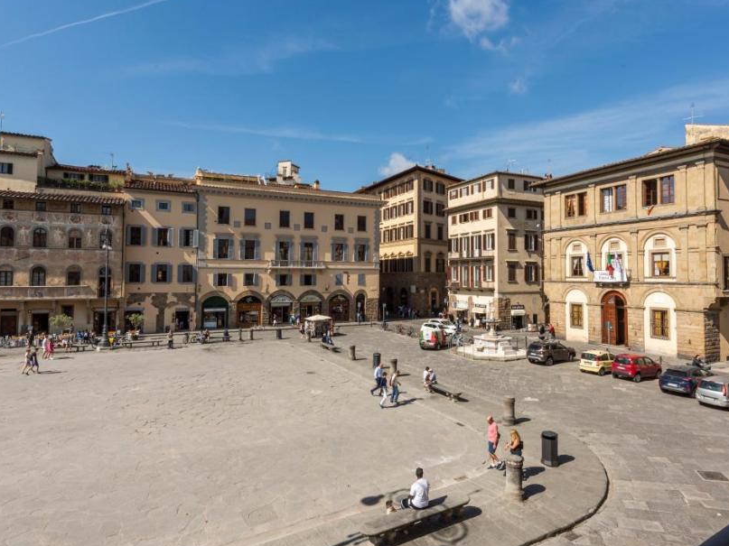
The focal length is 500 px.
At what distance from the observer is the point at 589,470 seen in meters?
12.9

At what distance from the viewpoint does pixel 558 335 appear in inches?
1483

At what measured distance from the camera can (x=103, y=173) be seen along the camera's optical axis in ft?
167

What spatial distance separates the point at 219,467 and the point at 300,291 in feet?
117

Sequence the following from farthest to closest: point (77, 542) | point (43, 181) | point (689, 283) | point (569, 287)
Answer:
1. point (43, 181)
2. point (569, 287)
3. point (689, 283)
4. point (77, 542)

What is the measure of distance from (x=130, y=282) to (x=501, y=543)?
132ft

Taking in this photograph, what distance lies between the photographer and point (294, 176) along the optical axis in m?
54.0

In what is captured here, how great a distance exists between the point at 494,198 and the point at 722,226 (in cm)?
1882

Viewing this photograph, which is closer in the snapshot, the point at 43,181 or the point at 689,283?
the point at 689,283

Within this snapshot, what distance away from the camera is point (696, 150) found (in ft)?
93.0

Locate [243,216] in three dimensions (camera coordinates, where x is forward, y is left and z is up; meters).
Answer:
(46.68, 11.17, 5.32)

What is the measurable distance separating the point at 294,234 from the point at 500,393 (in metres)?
31.0

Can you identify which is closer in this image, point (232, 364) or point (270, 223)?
point (232, 364)

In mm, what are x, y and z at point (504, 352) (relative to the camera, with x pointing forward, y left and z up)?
(30274, -8612, -4842)

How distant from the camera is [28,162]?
42565mm

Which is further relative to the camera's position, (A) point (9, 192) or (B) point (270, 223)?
(B) point (270, 223)

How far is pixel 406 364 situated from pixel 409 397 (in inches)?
323

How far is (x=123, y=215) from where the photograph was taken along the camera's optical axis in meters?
42.2

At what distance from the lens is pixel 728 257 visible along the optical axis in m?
28.5

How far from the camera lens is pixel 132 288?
42750 millimetres

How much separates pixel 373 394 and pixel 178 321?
2823 cm

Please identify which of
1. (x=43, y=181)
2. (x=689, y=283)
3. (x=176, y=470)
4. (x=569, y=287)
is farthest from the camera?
(x=43, y=181)

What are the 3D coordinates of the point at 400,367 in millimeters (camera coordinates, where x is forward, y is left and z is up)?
(27924, -2078, -5289)
